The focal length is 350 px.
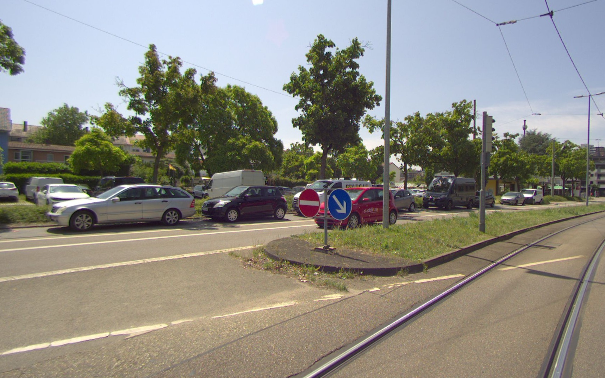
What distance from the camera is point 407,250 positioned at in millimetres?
7124

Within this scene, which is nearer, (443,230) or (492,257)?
(492,257)

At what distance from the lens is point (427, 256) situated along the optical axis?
689cm

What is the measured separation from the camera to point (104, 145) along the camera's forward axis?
113ft

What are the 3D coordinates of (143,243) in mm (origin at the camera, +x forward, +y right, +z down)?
(8720, -3898, 1294)

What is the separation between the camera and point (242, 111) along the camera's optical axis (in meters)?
44.3

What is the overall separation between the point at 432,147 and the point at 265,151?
18317 mm

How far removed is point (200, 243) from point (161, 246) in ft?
2.95

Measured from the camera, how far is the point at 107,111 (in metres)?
12.8

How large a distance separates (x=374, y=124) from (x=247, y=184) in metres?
10.3

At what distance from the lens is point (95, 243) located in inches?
345

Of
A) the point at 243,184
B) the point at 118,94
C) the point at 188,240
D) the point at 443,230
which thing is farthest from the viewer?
the point at 243,184

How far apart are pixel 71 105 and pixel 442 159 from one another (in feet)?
268

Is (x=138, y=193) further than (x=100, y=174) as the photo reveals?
No

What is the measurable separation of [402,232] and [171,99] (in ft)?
33.1

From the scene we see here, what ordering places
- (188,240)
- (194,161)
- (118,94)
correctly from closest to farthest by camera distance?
1. (188,240)
2. (118,94)
3. (194,161)

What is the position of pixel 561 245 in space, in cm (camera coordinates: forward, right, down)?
(942, 724, 151)

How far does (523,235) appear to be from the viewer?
36.6ft

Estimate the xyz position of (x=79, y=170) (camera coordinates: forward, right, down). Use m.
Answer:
(39.74, -24.81, -2.03)

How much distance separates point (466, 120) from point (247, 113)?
24.6 m

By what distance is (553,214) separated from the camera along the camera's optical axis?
18.7 metres

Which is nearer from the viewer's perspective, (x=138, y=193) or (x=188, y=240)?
(x=188, y=240)

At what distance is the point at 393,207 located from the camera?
13.7 meters
